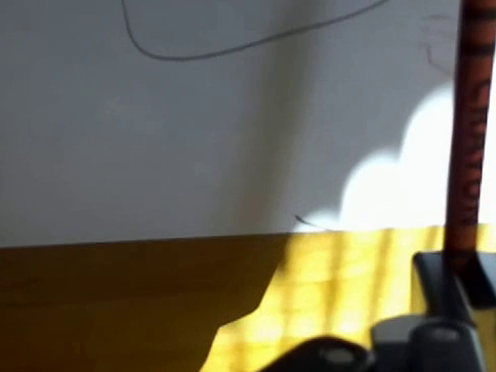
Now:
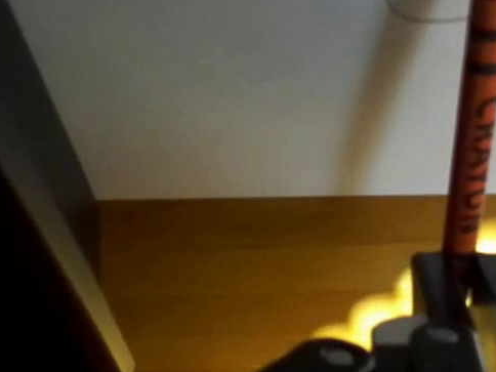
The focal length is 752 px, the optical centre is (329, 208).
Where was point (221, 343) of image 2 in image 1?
out of view
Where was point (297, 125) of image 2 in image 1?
[68, 165]
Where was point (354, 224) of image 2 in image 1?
[138, 274]
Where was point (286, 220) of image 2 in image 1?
[70, 273]
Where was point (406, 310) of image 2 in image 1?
out of view
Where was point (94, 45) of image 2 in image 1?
out of view
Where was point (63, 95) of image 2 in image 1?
out of view
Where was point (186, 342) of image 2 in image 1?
out of view
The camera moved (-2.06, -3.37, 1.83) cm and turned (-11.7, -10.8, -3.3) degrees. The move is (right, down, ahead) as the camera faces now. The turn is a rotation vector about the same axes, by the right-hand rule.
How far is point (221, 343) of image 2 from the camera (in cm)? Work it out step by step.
Same point in image 1: out of view, so can't triangulate
Estimated depth ≈ 27.9 cm
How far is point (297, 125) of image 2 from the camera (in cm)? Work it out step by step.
Same point in image 1: (68, 165)
Lens distortion: small
With the camera's turn undone = (68, 165) rotated by (11.7, 10.8, 3.3) degrees = (220, 1)
Parallax in y = 1 - 125 = -124 px
Pixels from centre = 1 - 208 = -207 px
Depth = (focal length * move down - pixels from centre * move ahead) / parallax = (752 * (-3.37) - (-207) * 1.83) / (-124) = (-2534.24 - (-378.81)) / (-124) = -2155.43 / (-124) = 17.4 cm
